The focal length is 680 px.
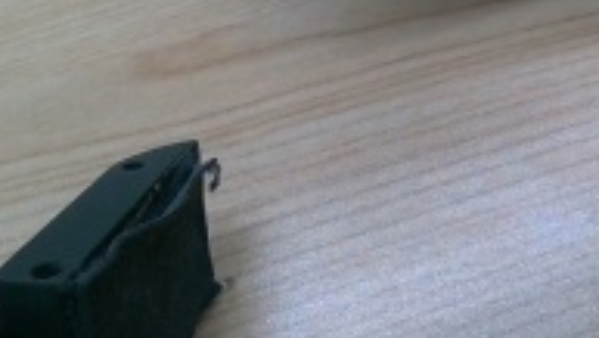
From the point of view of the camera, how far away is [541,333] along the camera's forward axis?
0.311 feet

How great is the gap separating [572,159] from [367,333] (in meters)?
0.044

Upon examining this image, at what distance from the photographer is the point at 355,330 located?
0.099 metres

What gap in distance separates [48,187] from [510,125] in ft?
0.253

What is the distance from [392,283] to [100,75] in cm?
6.4

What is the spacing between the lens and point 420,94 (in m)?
0.115

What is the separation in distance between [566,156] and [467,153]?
0.016 m

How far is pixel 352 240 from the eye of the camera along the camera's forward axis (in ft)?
0.346

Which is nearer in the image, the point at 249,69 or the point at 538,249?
the point at 538,249

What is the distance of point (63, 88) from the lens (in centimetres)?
12.5

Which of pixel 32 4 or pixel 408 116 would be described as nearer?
pixel 408 116

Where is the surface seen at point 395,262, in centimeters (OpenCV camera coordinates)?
(1.5, 1.4, 10.3)

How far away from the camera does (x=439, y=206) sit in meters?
0.106

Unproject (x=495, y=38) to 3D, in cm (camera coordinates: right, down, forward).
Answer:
(3.6, -2.4, 11.9)

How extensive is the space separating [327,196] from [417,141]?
0.059 ft

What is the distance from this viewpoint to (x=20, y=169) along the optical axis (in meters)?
0.119

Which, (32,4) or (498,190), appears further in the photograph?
(32,4)

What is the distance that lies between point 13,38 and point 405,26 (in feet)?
0.235

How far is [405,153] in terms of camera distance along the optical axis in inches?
4.36

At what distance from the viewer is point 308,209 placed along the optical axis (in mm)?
109

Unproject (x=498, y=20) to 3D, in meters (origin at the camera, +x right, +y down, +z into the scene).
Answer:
(0.037, -0.028, 0.121)
